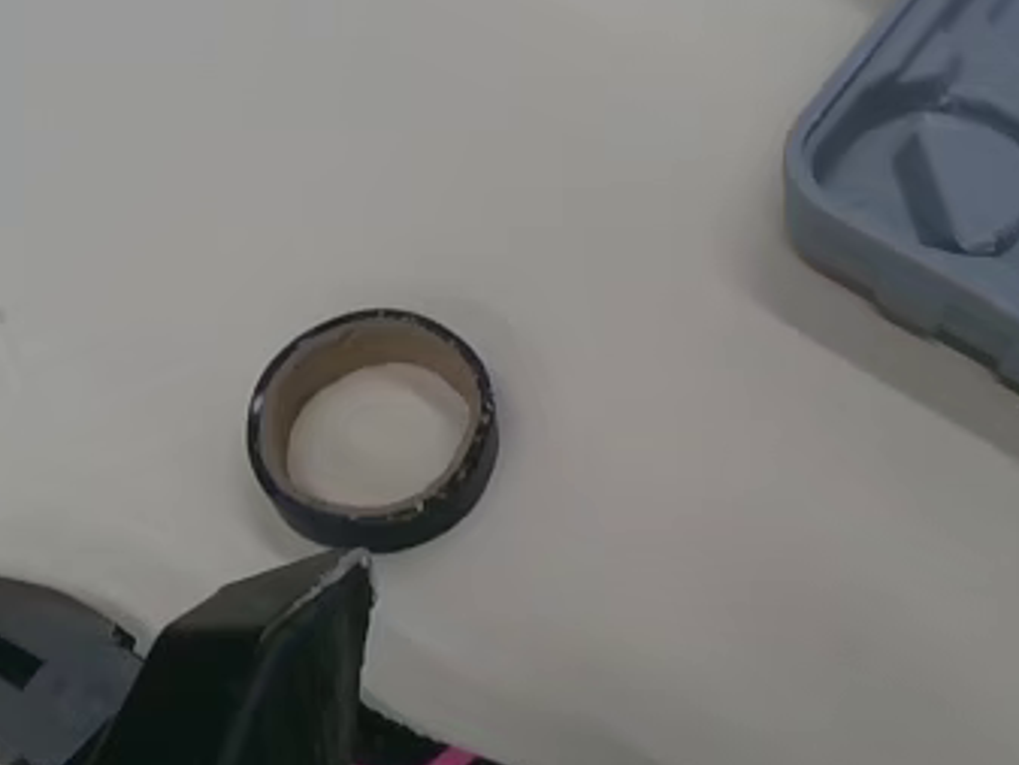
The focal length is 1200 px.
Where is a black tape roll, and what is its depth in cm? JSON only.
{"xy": [385, 334], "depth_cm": 20.9}
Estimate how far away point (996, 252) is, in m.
0.213
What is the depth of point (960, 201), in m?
0.215
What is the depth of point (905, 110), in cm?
22.5
